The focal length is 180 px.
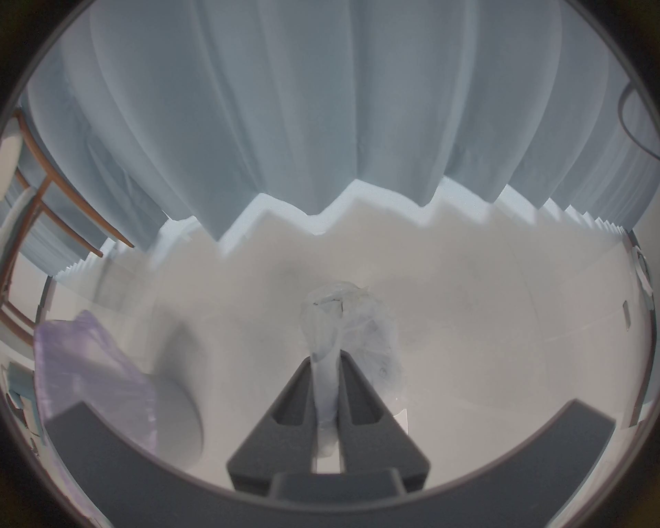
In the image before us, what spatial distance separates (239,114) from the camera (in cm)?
20.9

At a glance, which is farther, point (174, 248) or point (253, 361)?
point (174, 248)

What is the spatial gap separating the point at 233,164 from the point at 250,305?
0.845ft

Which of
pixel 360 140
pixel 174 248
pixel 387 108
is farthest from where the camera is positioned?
pixel 174 248

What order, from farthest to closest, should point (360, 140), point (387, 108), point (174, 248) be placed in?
point (174, 248)
point (360, 140)
point (387, 108)

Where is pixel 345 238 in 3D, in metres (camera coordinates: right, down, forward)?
(0.030, -0.048, 0.318)

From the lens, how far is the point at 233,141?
0.829 feet

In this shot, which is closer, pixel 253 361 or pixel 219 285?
pixel 253 361

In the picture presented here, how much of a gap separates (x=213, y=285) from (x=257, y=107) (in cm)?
31.3

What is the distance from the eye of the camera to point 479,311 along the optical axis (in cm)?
22.4

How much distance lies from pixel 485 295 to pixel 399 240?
17.8 centimetres

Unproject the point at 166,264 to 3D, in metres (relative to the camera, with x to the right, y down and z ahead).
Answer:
(-0.397, -0.002, 0.339)

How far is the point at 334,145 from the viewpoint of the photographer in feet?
0.799

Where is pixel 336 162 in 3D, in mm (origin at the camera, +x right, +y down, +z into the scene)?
(12, -170, 270)

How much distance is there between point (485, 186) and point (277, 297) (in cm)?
46.8

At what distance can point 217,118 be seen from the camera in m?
0.200

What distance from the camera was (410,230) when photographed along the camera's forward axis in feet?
1.016

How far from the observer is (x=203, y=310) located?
0.283 metres

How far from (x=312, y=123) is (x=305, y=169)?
0.080m

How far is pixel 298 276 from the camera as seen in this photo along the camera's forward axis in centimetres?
29.8

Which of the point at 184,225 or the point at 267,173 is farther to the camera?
the point at 184,225

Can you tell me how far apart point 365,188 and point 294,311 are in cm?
28.7

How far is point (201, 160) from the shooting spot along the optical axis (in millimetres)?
219
